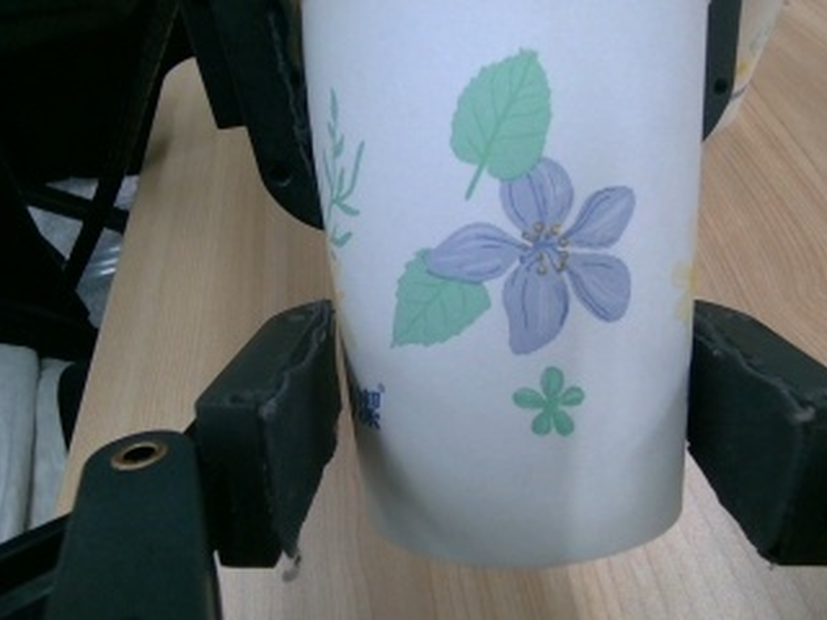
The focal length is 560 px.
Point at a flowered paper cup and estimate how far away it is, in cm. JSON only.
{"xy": [507, 109], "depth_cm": 6.3}
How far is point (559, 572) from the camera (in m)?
0.17
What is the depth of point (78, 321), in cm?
38.1
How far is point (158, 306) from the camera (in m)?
0.27
